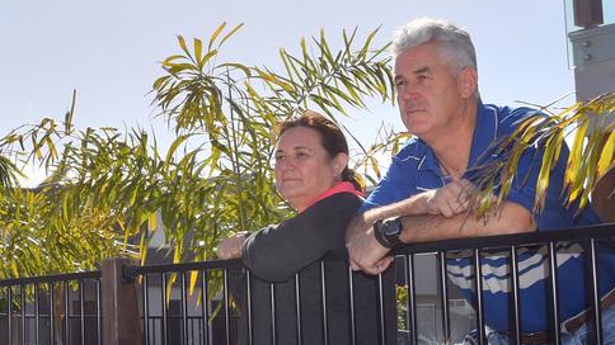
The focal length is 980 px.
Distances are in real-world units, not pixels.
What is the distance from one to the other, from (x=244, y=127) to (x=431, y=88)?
345 cm

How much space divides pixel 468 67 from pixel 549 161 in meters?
0.66

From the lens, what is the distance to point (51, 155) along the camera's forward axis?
7.37 meters

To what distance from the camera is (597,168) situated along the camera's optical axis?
225 cm

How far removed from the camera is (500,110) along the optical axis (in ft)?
8.92

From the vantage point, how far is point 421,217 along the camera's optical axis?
240 centimetres

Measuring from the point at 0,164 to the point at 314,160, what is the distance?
6.34 m

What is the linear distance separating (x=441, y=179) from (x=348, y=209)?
0.97ft

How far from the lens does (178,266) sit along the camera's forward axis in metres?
3.12

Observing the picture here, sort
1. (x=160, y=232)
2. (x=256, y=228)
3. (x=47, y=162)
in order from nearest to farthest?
(x=256, y=228), (x=47, y=162), (x=160, y=232)

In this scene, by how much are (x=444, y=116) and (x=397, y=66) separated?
0.76 feet

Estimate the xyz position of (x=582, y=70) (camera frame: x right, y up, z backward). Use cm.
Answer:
(256, 95, -920)

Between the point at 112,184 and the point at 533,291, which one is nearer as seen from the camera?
the point at 533,291

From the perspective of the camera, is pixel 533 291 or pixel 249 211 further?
pixel 249 211

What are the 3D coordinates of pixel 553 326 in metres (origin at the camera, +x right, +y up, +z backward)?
(0.55, -0.34, -2.18)

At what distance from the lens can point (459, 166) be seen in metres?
2.75

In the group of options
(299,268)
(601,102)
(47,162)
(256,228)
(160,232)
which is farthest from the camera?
(160,232)

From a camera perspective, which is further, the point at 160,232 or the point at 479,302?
the point at 160,232

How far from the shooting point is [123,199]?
21.3 feet

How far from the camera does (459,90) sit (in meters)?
2.73

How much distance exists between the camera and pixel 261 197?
6.11 m

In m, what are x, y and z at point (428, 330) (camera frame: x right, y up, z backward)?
(2.29, -2.99, -18.51)

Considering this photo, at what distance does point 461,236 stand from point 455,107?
0.47m
